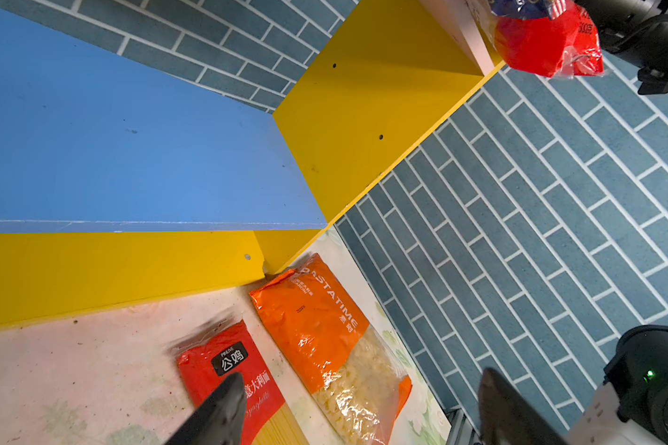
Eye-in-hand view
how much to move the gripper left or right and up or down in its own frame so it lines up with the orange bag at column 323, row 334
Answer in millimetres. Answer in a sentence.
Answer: Move the gripper 47 mm to the left and 270 mm down.
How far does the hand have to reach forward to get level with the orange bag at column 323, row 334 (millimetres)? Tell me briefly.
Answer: Around 259 mm to go.
